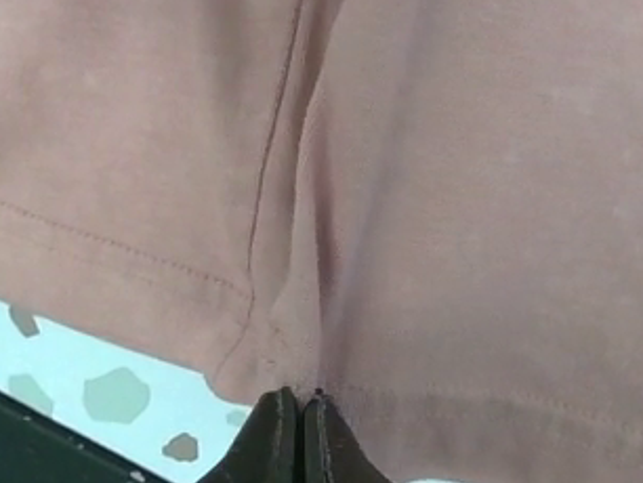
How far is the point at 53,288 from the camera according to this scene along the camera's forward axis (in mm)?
201

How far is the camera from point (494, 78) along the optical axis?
16.2cm

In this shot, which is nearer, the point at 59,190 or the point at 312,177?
the point at 312,177

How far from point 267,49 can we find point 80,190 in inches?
2.24

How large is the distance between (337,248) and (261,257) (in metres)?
0.017

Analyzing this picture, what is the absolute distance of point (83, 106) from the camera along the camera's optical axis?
0.185 meters

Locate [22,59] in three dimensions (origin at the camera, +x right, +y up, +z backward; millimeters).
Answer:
(-65, 39, -183)

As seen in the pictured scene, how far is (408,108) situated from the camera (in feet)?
0.545

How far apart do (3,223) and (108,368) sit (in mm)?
45

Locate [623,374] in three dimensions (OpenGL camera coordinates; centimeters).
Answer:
(6.4, -2.8, -17.4)

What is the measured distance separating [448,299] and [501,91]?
0.044 m

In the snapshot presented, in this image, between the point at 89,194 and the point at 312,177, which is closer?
the point at 312,177

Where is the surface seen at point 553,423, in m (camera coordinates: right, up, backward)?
(0.052, -0.040, -0.181)

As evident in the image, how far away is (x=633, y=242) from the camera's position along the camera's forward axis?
0.166 meters

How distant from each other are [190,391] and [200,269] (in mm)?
38

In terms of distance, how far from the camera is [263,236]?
17.7 centimetres

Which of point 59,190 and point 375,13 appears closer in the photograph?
point 375,13

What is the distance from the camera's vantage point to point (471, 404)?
0.184 meters

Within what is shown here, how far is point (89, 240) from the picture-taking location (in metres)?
0.194

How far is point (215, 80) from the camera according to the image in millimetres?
171

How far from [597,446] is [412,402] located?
0.137ft
